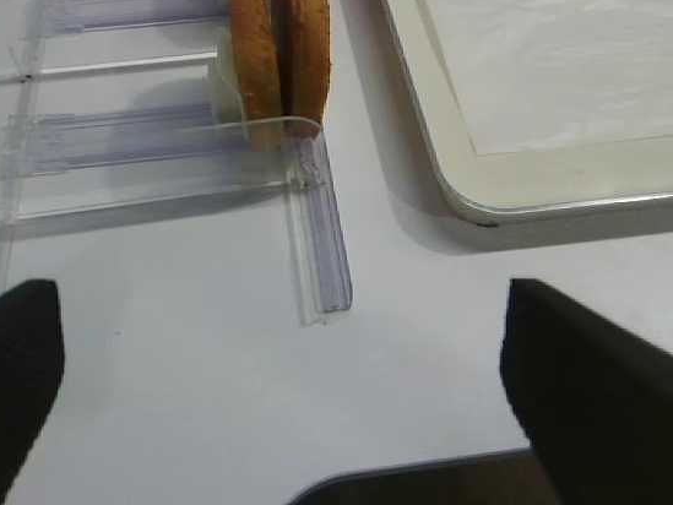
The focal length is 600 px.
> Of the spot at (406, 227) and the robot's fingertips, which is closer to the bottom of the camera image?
the robot's fingertips
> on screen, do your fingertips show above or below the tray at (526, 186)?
below
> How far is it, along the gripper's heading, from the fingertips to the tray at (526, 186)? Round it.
8 inches
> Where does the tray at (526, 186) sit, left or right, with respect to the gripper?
right
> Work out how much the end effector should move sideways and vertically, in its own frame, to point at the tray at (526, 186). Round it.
right by 5 inches / down by 2 inches
